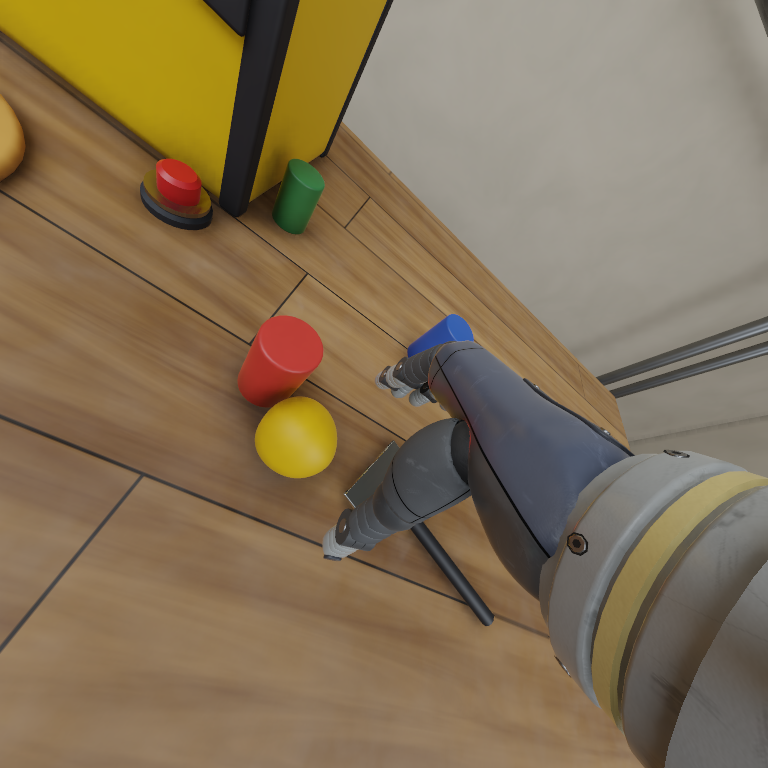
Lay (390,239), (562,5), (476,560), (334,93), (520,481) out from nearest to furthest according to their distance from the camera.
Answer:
1. (520,481)
2. (476,560)
3. (334,93)
4. (390,239)
5. (562,5)

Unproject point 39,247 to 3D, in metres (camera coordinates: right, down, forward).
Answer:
(-0.270, -0.107, 0.220)

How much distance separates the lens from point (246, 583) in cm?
21.4

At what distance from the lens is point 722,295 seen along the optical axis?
59.90 inches

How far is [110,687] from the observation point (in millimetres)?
162

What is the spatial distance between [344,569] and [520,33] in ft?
5.799

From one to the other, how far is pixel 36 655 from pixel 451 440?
0.253 m

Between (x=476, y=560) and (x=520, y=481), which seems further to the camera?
(x=476, y=560)

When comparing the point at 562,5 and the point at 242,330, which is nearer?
the point at 242,330

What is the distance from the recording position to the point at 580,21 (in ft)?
3.277

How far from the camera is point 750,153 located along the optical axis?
3.686ft

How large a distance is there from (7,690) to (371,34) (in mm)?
674

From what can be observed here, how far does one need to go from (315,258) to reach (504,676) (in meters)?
0.552

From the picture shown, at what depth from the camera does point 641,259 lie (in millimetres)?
1495

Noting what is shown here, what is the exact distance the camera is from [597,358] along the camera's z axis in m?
2.026

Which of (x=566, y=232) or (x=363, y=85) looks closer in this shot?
(x=363, y=85)

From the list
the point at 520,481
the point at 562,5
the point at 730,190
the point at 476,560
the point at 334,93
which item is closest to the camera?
the point at 520,481

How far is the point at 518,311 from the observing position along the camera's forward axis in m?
0.753

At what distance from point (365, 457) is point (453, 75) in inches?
64.96

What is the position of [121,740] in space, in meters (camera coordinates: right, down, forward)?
(-0.147, 0.199, 0.157)

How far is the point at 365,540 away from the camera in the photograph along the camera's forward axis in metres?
0.132

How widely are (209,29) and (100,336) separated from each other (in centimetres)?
25.6

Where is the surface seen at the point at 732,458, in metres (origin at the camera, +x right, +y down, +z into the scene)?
(2.515, 0.538, 2.029)
